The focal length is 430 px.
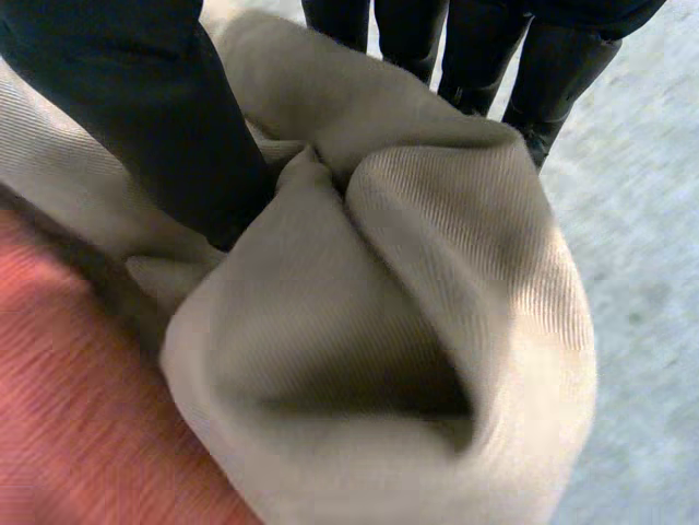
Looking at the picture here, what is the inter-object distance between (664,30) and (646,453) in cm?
43.5

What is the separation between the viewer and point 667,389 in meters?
0.43

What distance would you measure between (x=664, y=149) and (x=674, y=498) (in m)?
0.35

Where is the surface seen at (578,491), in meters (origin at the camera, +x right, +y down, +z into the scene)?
(0.244, 0.244, 0.447)

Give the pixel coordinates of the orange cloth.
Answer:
(67, 416)

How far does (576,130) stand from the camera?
0.46 meters

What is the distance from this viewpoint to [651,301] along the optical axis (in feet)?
1.43

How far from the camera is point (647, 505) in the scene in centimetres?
42.8

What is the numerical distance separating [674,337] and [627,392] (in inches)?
2.82

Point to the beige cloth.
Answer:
(438, 283)

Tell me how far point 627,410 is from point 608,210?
8.17 inches

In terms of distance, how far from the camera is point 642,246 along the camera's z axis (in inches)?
17.33

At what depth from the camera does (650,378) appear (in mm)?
433

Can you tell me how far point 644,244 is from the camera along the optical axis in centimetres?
44.0

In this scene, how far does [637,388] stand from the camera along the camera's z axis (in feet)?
1.43

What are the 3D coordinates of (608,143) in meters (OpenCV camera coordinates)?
(0.280, -0.123, 0.454)
